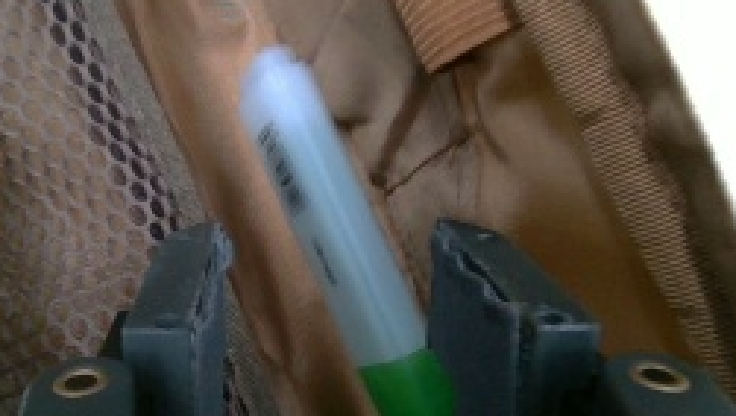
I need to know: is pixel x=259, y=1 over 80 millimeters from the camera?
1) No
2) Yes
2

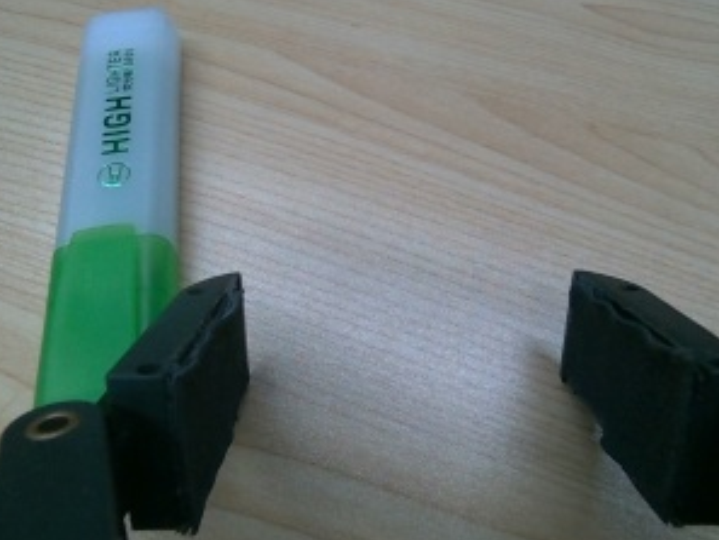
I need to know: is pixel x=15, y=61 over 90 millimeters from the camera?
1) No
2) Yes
2

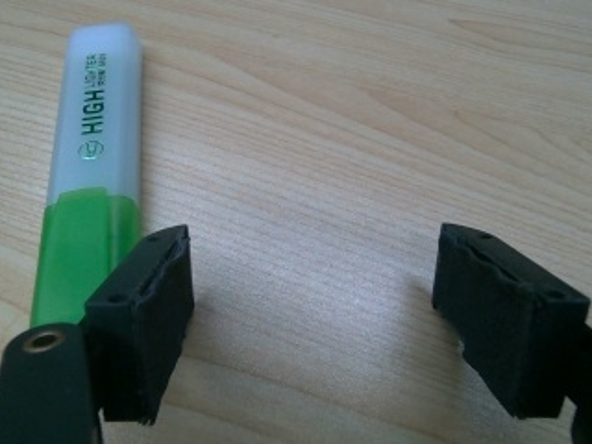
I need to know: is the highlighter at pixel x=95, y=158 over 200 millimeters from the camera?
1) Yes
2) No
2

